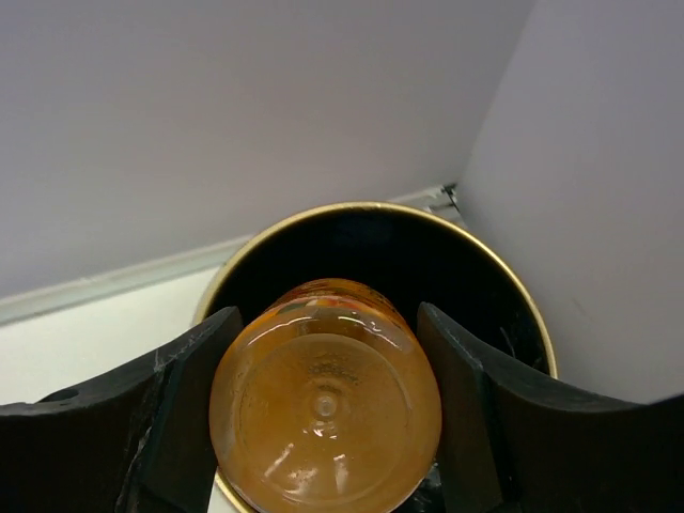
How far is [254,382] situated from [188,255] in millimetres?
520

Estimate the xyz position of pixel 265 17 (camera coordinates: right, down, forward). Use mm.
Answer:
(-67, -208, 360)

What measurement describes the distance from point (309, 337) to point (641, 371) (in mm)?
449

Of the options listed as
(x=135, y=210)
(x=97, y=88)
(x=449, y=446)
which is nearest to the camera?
(x=449, y=446)

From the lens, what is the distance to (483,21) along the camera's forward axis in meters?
0.432

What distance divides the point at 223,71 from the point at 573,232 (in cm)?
39.7

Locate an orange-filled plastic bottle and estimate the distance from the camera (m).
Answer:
[323, 407], 0.108 m

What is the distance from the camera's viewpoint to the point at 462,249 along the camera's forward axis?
0.307 meters

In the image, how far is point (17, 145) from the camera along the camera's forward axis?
14.94 inches

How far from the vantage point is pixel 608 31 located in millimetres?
358

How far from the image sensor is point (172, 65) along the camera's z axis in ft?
1.204

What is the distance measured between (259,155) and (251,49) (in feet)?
0.425

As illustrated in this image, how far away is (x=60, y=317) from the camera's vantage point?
53.1 cm

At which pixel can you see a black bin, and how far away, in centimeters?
(504, 286), 29.1 centimeters

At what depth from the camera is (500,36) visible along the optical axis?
0.454 meters

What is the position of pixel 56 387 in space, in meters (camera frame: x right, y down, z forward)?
(-0.335, 0.148, 0.485)

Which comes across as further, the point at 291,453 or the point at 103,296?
the point at 103,296

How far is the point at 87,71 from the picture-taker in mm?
347

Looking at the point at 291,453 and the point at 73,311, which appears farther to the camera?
the point at 73,311
